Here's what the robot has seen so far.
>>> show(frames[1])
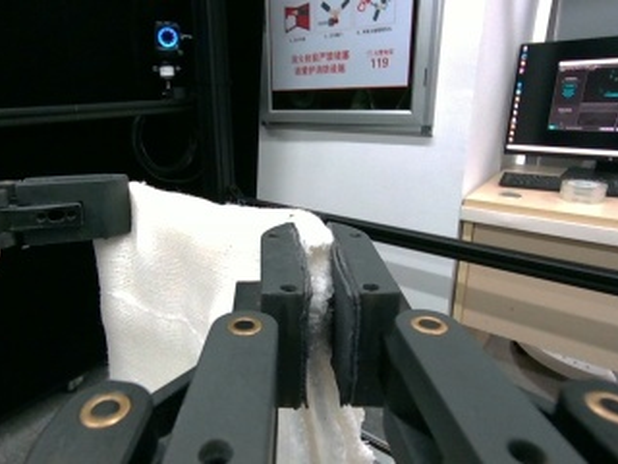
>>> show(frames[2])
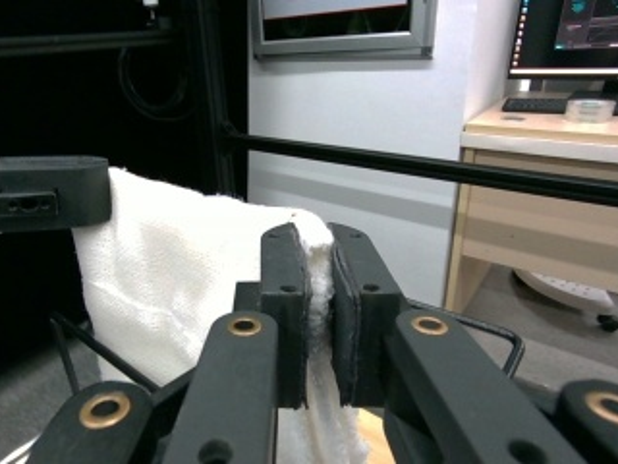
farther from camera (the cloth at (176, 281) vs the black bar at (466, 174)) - the black bar
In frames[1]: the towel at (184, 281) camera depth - 16 centimeters
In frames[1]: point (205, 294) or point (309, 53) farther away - point (309, 53)
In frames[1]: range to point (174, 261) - 16 centimeters
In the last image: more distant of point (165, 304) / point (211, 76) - point (211, 76)
